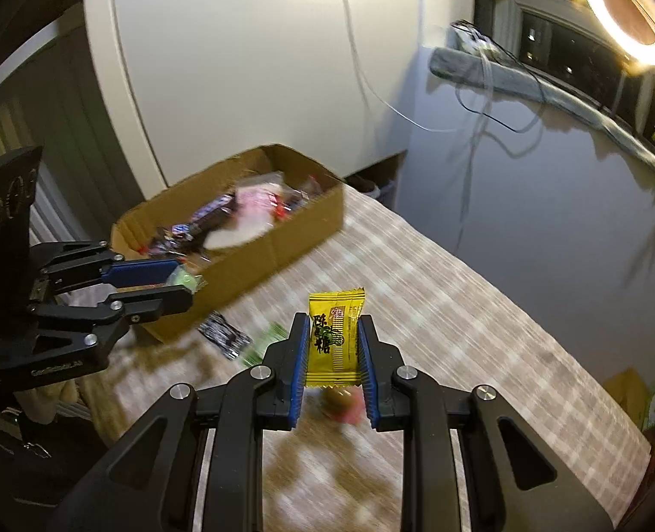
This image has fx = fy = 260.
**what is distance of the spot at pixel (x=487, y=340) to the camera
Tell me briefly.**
Relative to the camera, the spot at pixel (x=487, y=340) sits at a depth of 21.7 cm.

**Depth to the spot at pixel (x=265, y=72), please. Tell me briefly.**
The spot at pixel (x=265, y=72) sits 33.8 cm from the camera.

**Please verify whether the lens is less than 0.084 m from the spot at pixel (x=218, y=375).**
Nope

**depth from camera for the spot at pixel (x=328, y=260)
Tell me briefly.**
The range from the camera to the spot at pixel (x=328, y=260) is 28.9 cm.

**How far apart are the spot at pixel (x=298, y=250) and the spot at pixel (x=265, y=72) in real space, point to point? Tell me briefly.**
Straight-line distance, the spot at pixel (x=298, y=250) to the spot at pixel (x=265, y=72): 30.9 cm.

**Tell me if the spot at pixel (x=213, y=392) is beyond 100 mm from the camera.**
Nope

